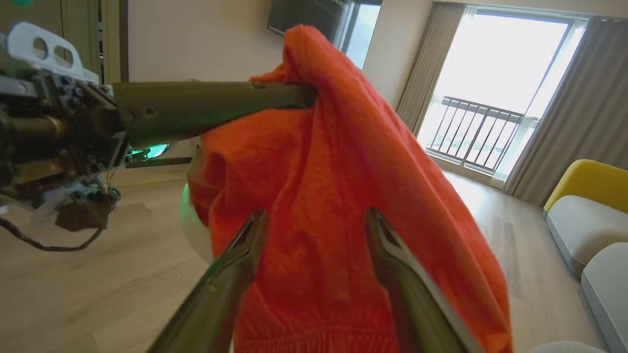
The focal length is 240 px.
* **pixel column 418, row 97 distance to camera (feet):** 10.8
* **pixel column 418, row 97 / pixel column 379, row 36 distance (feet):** 3.7
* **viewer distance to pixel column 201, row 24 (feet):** 4.3
